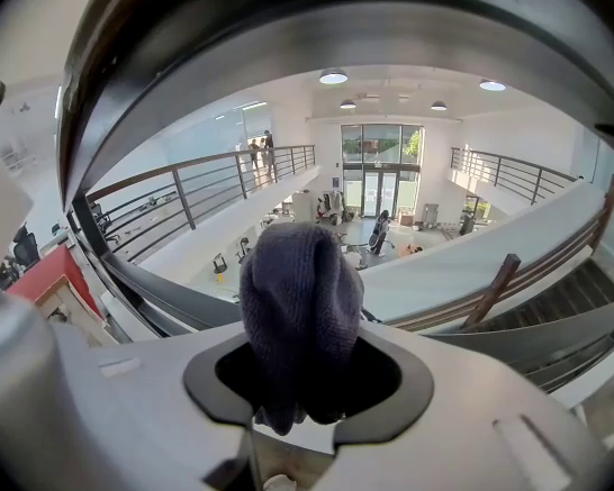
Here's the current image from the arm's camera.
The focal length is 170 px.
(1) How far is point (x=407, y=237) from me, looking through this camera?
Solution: 479.0cm from the camera.
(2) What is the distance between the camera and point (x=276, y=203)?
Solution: Point (x=276, y=203) sits about 293.1cm away.
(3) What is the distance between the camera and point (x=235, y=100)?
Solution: It's roughly 286.2cm from the lens.
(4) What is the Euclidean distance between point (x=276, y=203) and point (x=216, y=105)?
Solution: Around 295.8cm.
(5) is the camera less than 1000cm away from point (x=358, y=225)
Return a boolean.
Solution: True
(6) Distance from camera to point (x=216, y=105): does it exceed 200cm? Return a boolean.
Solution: True
